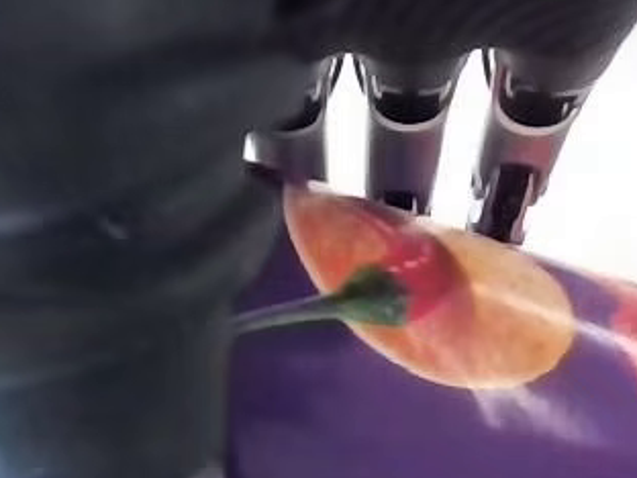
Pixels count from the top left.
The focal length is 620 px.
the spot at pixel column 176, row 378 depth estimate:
6.0 cm
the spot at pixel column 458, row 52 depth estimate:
7.8 cm
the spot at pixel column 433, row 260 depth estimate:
9.6 cm
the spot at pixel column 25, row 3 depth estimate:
4.1 cm
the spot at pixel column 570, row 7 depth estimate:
7.4 cm
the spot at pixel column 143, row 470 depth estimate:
6.1 cm
